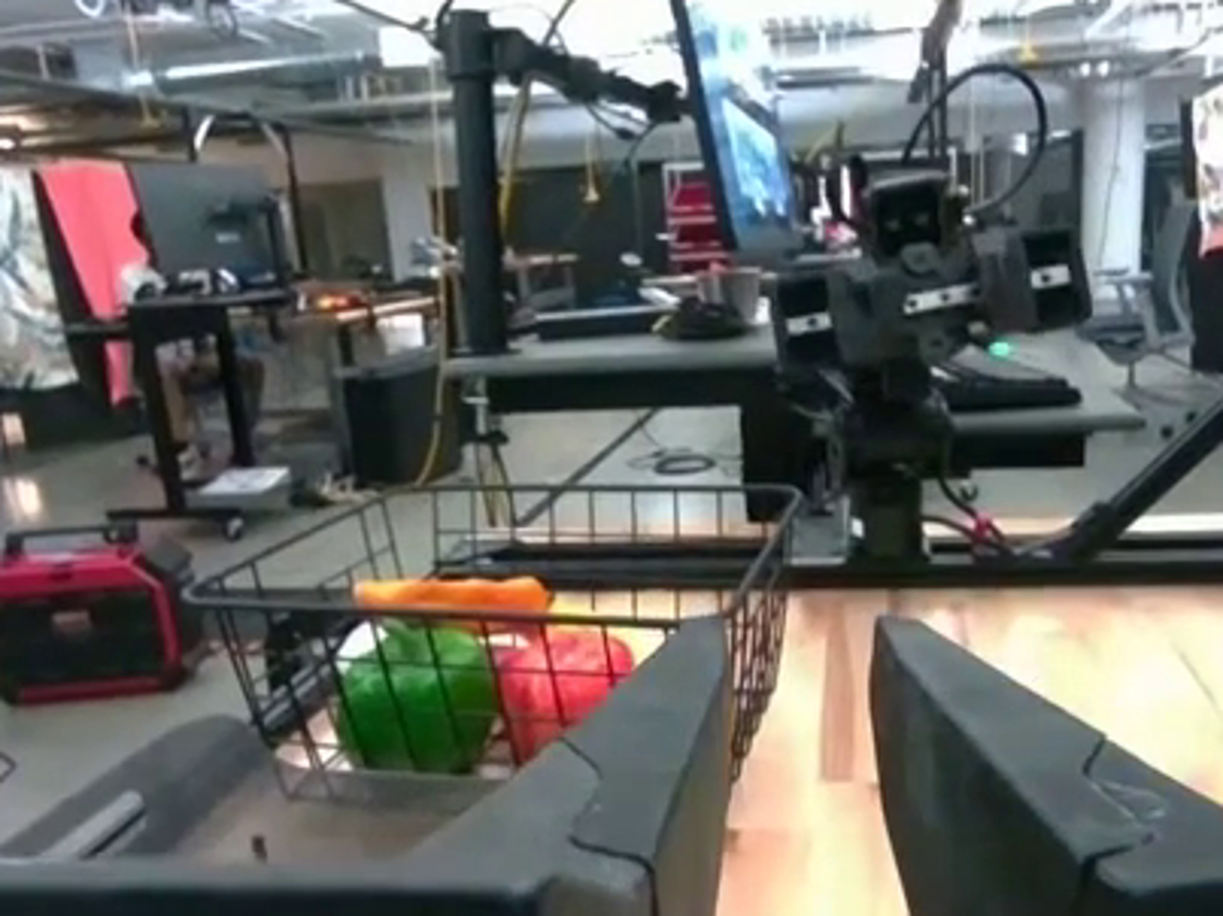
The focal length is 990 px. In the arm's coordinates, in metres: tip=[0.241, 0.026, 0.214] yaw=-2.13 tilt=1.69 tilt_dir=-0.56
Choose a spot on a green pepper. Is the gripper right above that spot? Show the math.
Green pepper: pixel (417, 687)
Going straight down, the gripper lands: below the picture
Error right in the picture ≈ -0.171 m
Error up in the picture ≈ 0.360 m
Picture right, in the arm's axes = (cos(yaw), sin(yaw)) = (cos(-2.13), sin(-2.13)) = (-0.531, -0.848)
Picture up, in the arm's axes = (-sin(yaw), cos(yaw)) = (0.848, -0.531)
Move = error right * picture right + error up * picture up = -0.171 * (-0.531, -0.848) + 0.360 * (0.848, -0.531) = (0.396, -0.046) m
New position = tip + move = (0.241, 0.026) + (0.396, -0.046) = (0.637, -0.020) m
Distance to move = sqrt(0.396^2 + (-0.046)^2) = 0.399 m
Lined up (within 0.02 m)? 0.399 >= 0.02, so no
